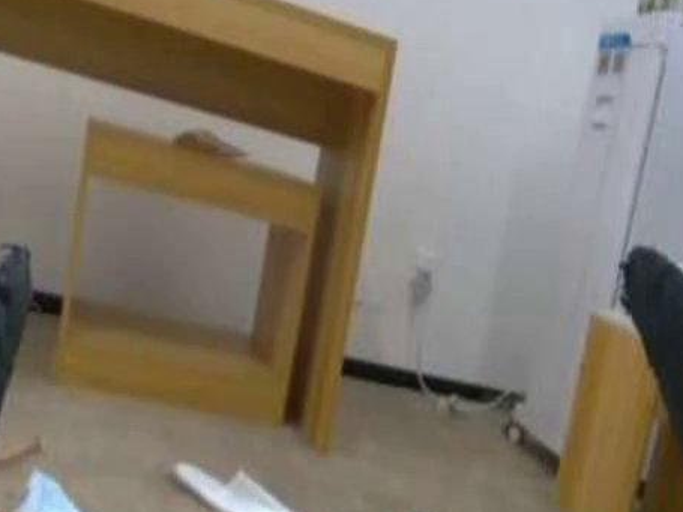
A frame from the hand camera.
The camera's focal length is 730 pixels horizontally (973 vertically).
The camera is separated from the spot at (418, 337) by 2.517 meters.
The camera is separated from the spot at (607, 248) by 2.069 meters.
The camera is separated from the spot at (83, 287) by 2.132 meters.
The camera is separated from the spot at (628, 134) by 2.051 meters.
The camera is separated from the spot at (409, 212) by 2.456 meters.
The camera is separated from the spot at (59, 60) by 1.788 meters.
